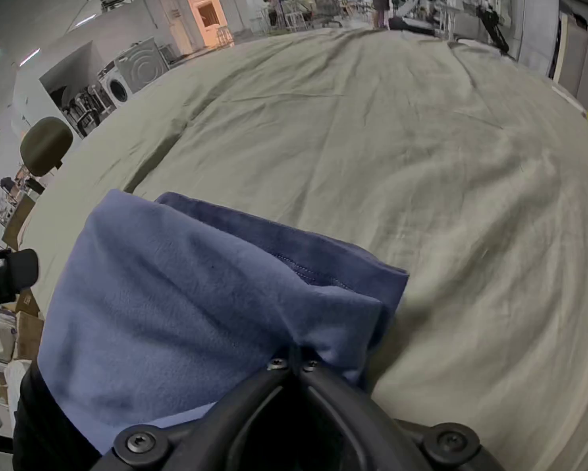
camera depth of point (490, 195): 5.1 in
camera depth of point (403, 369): 3.5 in
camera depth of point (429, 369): 3.4 in
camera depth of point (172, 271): 4.3 in
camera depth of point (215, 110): 11.1 in
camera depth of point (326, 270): 4.5 in
